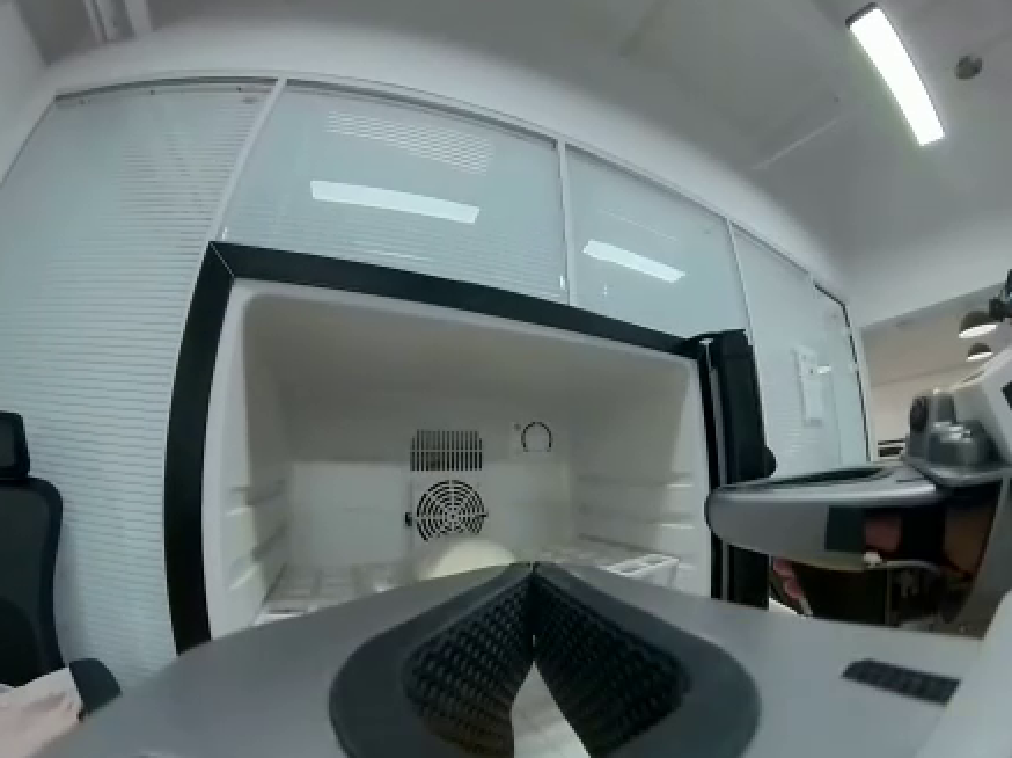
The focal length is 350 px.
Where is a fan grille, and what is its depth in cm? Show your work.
Position in the image: (448, 511)
Opposite edges: (415, 509), (485, 509)
Apparent size = 485 - 415 = 70 px
Actual size: about 7.8 cm
Distance = focal length * actual size / apparent size = 350 * 7.8 / 70 = 39.0 cm
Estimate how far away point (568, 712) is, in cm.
8.2
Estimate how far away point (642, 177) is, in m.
1.47
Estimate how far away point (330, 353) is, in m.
0.22
